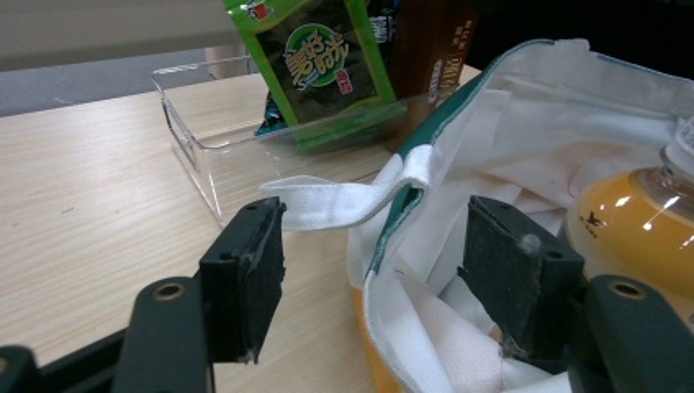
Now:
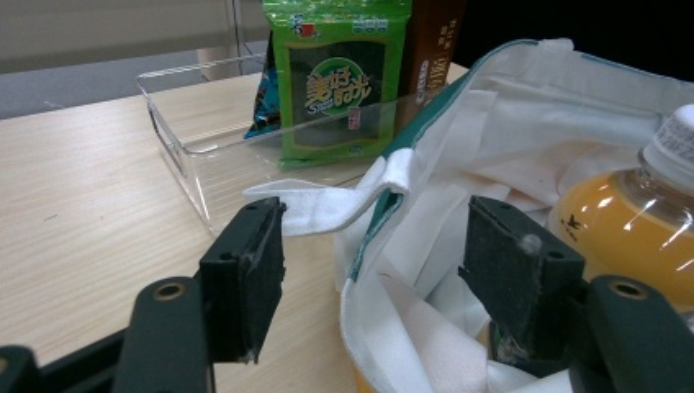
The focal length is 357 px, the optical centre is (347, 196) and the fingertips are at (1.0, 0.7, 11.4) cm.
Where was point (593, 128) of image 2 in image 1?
[607, 129]
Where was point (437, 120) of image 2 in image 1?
[456, 117]
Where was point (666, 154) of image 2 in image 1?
[690, 152]
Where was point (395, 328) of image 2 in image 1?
[412, 322]
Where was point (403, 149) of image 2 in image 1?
[422, 146]
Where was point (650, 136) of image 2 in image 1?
[668, 137]
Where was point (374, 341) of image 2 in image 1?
[393, 334]
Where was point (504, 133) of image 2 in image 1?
[518, 133]
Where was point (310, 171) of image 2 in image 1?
[320, 168]
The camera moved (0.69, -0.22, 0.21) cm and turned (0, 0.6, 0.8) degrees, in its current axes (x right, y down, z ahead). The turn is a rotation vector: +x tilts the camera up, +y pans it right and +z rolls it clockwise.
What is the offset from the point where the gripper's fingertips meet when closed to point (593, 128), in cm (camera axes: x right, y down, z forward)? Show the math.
Same point in image 1: (607, 129)
Lens distortion: small
Without the rotation = (607, 129) rotated by (0, -0.6, -0.8) degrees = (600, 126)
Parallax in x = 600 - 593 = 7 px, too small to triangulate
Depth by eye ≈ 26.7 cm
Right of the camera ≈ 18.6 cm
Down from the camera ≈ -5.2 cm
Offset = (right, down, depth) - fingertips = (18.6, -5.2, 26.7) - (1.0, 0.7, 11.4) = (17.6, -5.9, 15.3) cm
Is that point where the fingertips would close? no
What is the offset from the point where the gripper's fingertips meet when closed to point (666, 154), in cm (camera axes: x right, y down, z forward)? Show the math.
Same point in image 1: (690, 152)
Lens distortion: small
Without the rotation = (690, 152) rotated by (0, -0.6, -0.8) degrees = (682, 148)
Parallax in x = 682 - 666 = 16 px
Pixels from centre = 682 - 347 = 335 px
Depth = (focal length × move right - pixels from centre × move ahead) / parallax = (357 × 0.69 - 335 × 0.21) / 16 = (246.33 - 70.35) / 16 = 175.98 / 16 = 11.0 cm
Right of the camera ≈ 10.0 cm
Down from the camera ≈ -1.3 cm
Offset = (right, down, depth) - fingertips = (10.0, -1.3, 11.0) - (1.0, 0.7, 11.4) = (9.0, -2.0, -0.4) cm
Is that point where the fingertips would close? no
